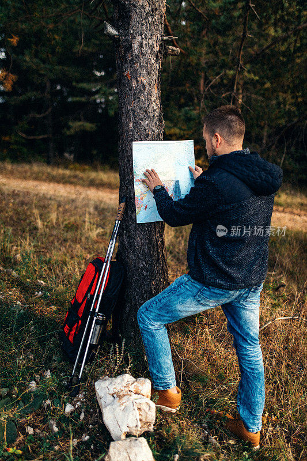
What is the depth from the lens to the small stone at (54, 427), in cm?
218.5
